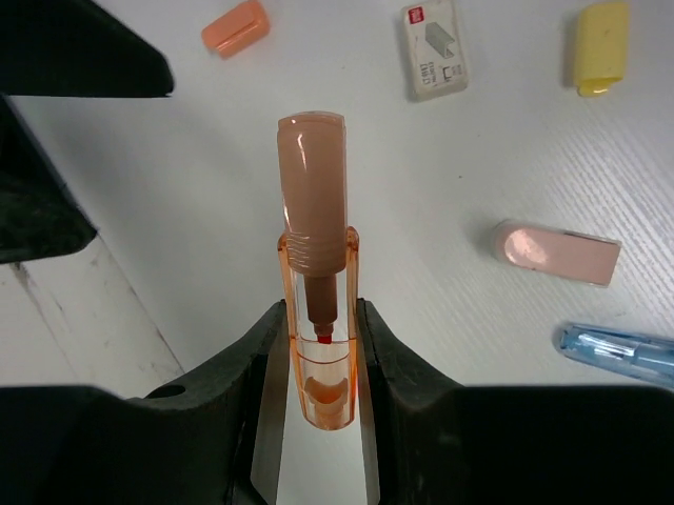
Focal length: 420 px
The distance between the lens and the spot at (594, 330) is 24 cm.
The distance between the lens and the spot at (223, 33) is 27 cm.
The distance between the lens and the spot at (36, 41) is 13 cm.
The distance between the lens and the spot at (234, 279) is 31 cm.
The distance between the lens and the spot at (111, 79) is 14 cm.
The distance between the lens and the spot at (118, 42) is 13 cm.
